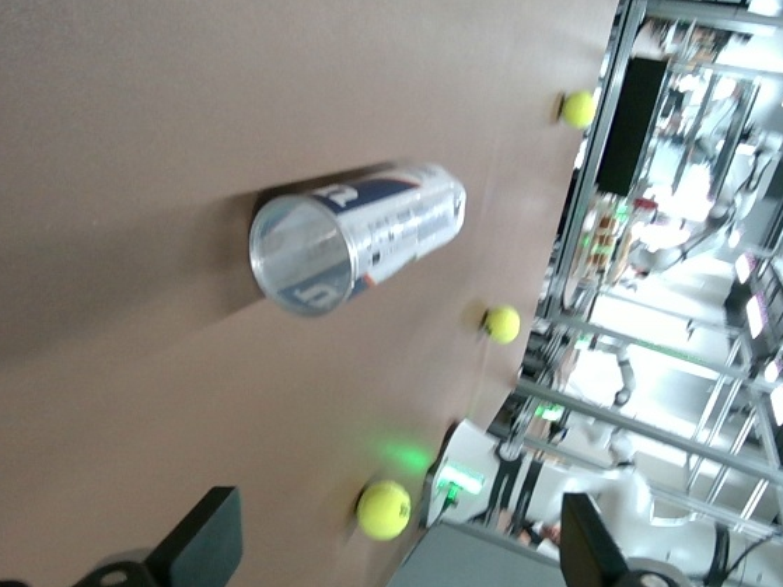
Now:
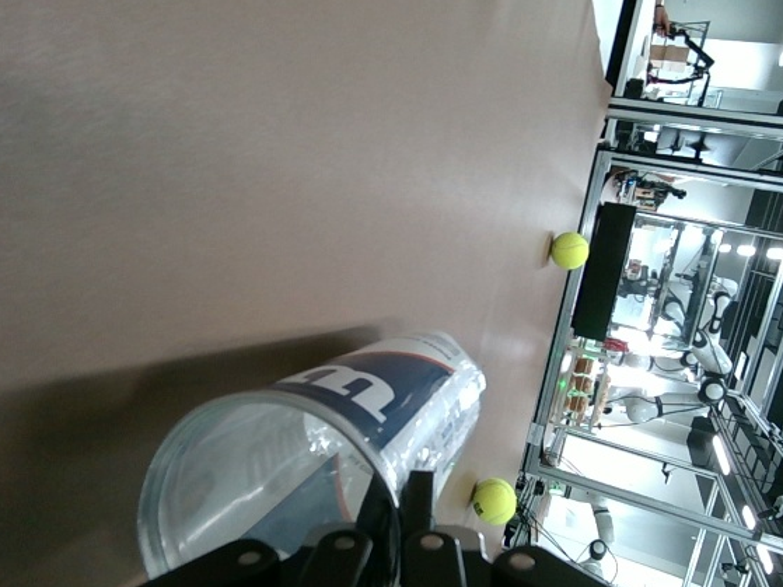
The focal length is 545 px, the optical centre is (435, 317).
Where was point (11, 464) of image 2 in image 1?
[227, 219]
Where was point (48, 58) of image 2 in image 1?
[232, 34]
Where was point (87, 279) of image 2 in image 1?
[248, 135]
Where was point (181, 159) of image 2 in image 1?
[281, 71]
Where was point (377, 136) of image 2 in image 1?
[387, 36]
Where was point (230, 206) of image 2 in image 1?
[304, 94]
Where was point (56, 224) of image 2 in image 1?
[237, 110]
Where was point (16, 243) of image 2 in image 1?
[225, 119]
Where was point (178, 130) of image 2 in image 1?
[280, 57]
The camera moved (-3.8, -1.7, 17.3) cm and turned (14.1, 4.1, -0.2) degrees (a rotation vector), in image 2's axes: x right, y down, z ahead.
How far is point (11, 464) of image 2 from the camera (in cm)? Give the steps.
Same point in image 1: (227, 219)
Lens distortion: small
Without the rotation = (227, 219) rotated by (-14.1, -4.1, 0.2) degrees = (184, 353)
Parallax in x = 184 - 11 = 173 px
Pixels from centre = 184 - 435 = -251 px
Depth = (focal length * move right - pixels from centre * move ahead) / parallax = (545 * (-3.8) - (-251) * 17.3) / 173 = (-2071 - (-4342.3)) / 173 = 2271.3 / 173 = 13.1 cm
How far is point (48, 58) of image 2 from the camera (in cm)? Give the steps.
Same point in image 1: (232, 34)
Lens distortion: small
Without the rotation = (232, 34) rotated by (-14.1, -4.1, 0.2) degrees = (208, 182)
Parallax in x = 208 - 48 = 160 px
Pixels from centre = 208 - 435 = -227 px
Depth = (focal length * move right - pixels from centre * move ahead) / parallax = (545 * (-3.8) - (-227) * 17.3) / 160 = (-2071 - (-3927.1)) / 160 = 1856.1 / 160 = 11.6 cm
